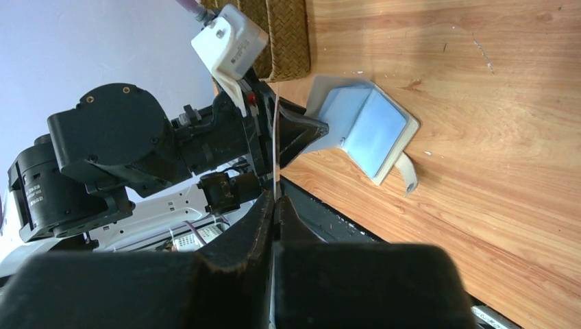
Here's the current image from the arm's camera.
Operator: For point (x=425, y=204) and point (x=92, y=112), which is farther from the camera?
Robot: point (x=425, y=204)
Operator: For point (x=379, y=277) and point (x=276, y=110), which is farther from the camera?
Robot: point (x=276, y=110)
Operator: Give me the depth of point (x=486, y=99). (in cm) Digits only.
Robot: 24.7
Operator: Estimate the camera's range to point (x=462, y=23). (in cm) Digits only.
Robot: 24.8
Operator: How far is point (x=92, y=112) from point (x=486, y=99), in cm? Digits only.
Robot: 29.8
